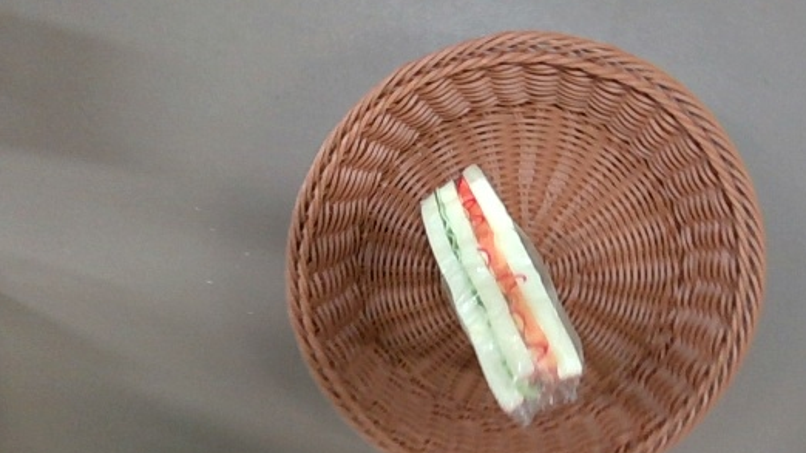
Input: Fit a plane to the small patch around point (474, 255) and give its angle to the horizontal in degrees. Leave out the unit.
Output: 42
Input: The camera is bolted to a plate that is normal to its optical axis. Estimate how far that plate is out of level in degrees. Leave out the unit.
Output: 11
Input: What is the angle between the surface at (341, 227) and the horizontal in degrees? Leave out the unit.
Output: 64
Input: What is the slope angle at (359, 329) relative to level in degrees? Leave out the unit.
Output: 57
